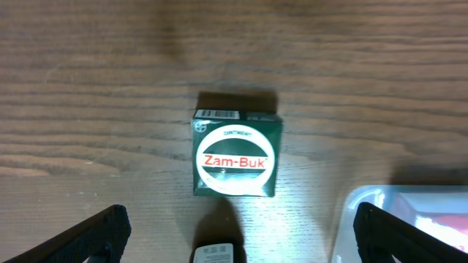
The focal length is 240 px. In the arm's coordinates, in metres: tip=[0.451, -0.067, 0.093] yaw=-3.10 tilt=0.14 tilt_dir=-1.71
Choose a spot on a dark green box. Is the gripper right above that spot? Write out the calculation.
Dark green box: pixel (236, 135)
Spot straight below the gripper: (232, 147)
Error right in the image ≈ 0.003 m
Error up in the image ≈ 0.009 m
Image right, in the arm's axes = (cos(yaw), sin(yaw)) = (cos(-3.10), sin(-3.10)) = (-0.999, -0.042)
Image up, in the arm's axes = (-sin(yaw), cos(yaw)) = (0.042, -0.999)
Move = error right × image right + error up × image up = 0.003 × (-0.999, -0.042) + 0.009 × (0.042, -0.999) = (-0.003, -0.009) m
New position = tip + move = (0.451, -0.067) + (-0.003, -0.009) = (0.448, -0.076) m
Length of the move = √((-0.003)² + (-0.009)²) = 0.009 m
Lined up (within 0.02 m)? 0.009 < 0.02, so yes
